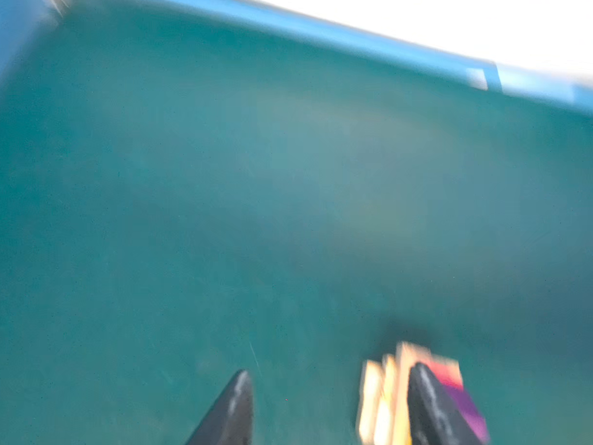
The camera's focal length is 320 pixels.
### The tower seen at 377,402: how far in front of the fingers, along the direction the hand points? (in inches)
In the gripper's forward direction, the gap from the tips to the tower seen at 377,402 measures 4.0 in.

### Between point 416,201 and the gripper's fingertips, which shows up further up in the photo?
Point 416,201 is further up in the photo.

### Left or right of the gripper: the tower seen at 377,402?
To reach the tower seen at 377,402, the hand has to go right.

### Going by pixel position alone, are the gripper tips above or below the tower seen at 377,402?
The gripper tips appear above the tower seen at 377,402 in the picture.

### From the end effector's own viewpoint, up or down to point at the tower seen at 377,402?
Pointing the TCP at the tower seen at 377,402 means moving it in the image down.

